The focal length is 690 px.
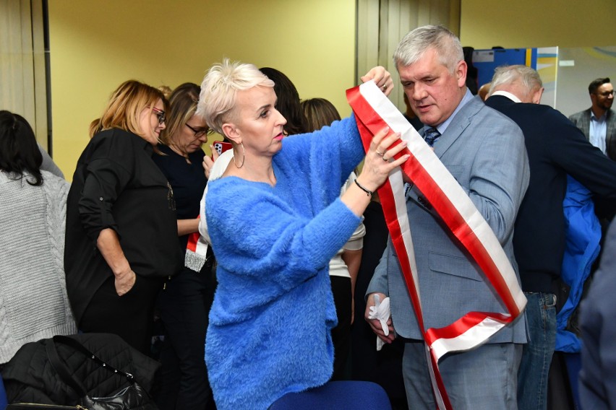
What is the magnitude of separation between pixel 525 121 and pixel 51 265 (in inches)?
85.1

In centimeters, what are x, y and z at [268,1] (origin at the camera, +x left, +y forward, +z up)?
(35, 613, 181)

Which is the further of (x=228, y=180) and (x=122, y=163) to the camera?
(x=122, y=163)

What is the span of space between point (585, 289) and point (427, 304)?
1297 mm

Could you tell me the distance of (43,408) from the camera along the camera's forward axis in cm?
222

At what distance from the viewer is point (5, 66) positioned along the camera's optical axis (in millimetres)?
4422

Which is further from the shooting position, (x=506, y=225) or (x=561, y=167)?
(x=561, y=167)

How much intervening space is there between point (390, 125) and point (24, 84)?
3.47m

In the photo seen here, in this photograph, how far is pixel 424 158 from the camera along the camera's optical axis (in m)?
1.88

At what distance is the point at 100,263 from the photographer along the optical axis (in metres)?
3.01

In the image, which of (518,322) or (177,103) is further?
(177,103)

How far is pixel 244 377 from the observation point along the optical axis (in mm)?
1891

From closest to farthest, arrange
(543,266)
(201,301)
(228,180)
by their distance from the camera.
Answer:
(228,180)
(543,266)
(201,301)

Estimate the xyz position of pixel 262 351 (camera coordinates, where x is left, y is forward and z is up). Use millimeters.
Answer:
(126, 1891, -401)

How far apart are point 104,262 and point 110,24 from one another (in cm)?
280

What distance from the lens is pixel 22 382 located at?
2334 mm

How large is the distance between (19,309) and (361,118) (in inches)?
72.6

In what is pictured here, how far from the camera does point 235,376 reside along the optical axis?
6.23 feet

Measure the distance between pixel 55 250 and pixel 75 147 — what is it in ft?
6.84

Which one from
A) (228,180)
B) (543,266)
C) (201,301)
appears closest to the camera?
(228,180)

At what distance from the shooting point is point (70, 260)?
303 cm

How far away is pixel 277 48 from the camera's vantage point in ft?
20.4

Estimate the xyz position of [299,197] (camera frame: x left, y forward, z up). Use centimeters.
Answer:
(2, 200, 2)
